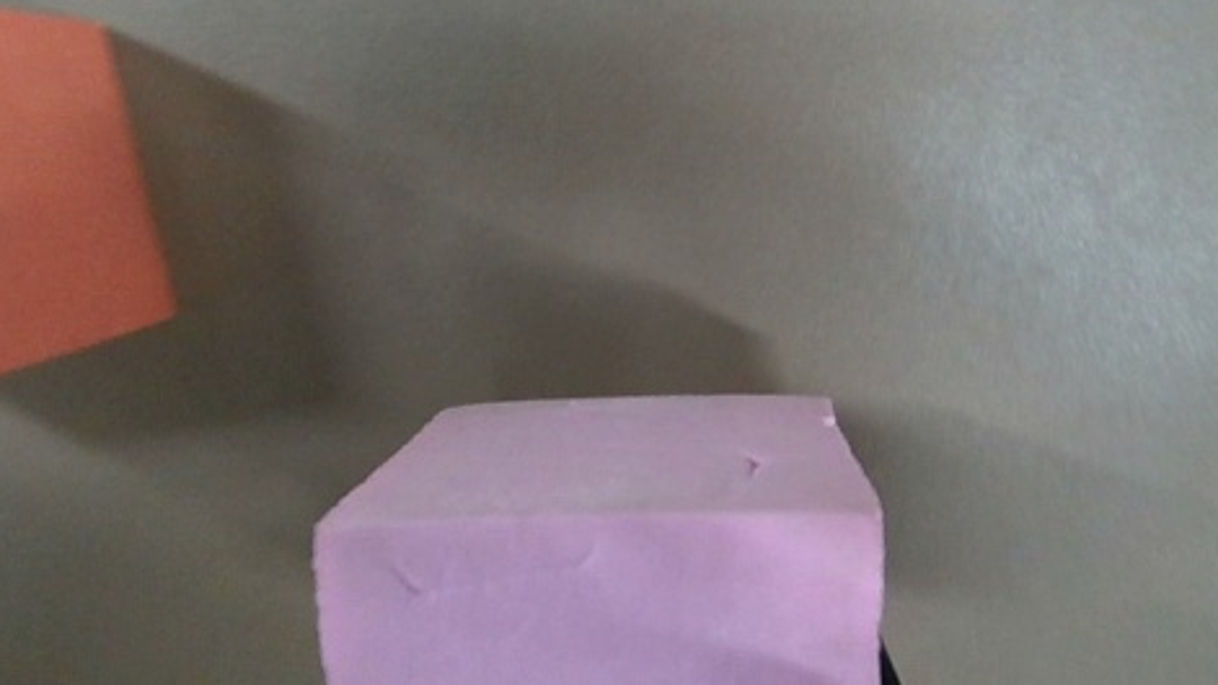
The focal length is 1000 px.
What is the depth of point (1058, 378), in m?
0.194
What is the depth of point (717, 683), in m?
0.112
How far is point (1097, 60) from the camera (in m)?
0.184
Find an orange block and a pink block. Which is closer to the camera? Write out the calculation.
Orange block: at (11, 239), depth: about 16.5 cm
Pink block: at (598, 608), depth: about 11.1 cm
Compare the depths: 11.1 < 16.5
Closer: pink block
